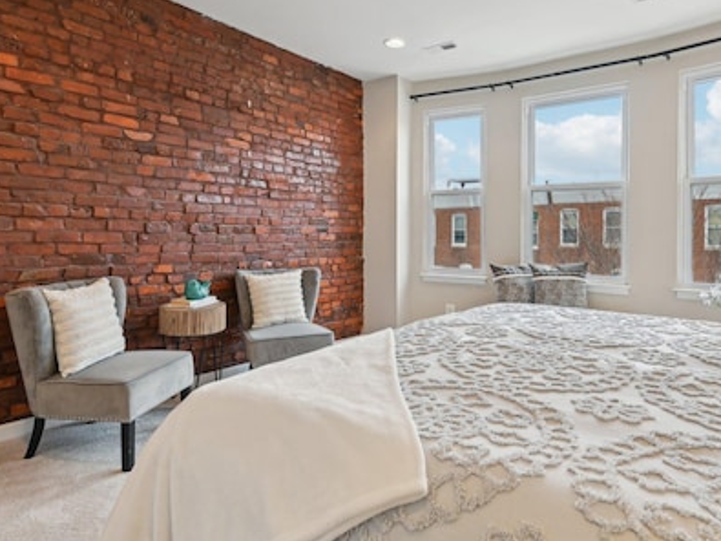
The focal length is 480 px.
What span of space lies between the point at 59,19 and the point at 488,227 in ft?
11.8

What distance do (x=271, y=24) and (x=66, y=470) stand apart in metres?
3.10

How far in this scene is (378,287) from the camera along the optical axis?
4.95m

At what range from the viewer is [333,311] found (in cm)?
476

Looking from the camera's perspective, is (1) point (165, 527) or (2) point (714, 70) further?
(2) point (714, 70)

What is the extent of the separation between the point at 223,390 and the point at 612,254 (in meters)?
3.72

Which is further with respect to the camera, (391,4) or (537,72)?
(537,72)

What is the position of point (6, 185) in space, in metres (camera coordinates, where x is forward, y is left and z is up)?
(2.63, 1.86, 0.46)

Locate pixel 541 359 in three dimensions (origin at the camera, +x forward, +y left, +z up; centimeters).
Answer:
(151, -57, -27)

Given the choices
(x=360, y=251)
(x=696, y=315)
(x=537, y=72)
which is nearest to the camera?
(x=696, y=315)

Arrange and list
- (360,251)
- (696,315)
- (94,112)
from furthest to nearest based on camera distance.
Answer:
(360,251) > (696,315) > (94,112)

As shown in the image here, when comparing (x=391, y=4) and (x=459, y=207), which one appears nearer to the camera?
(x=391, y=4)

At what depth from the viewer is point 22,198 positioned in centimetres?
269

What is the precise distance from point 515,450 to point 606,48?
399cm

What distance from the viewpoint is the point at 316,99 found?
4.41 m

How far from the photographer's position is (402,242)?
487cm

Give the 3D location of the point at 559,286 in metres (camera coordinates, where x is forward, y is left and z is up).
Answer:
(3.89, -1.64, -0.11)

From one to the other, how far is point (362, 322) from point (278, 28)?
2876 mm

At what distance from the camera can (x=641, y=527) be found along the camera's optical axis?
0.68 meters

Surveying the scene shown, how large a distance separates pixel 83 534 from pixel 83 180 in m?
1.90

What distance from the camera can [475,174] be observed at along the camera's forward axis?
4657 millimetres

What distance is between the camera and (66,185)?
112 inches

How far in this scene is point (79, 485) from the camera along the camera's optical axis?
7.55 feet
